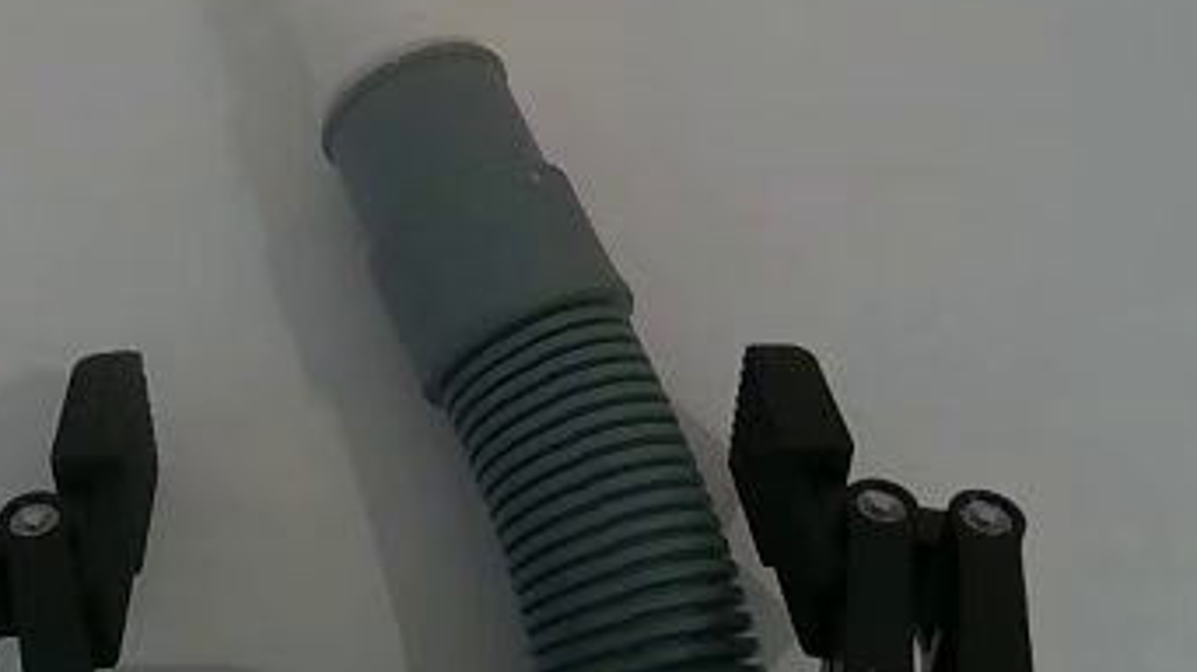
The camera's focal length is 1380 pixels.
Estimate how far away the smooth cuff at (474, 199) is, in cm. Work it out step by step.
Actual size ≈ 2.4 cm
Endpoints: (366, 249), (551, 165)
Size in the image = √((551 − 366)² + (249 − 165)²) = 203 px
Distance = focal length × actual size ÷ size in the image = 1380 × 2.4 ÷ 203 = 16.3 cm
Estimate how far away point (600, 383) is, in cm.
14.3
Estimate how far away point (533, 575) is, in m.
0.139
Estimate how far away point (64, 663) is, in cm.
12.6
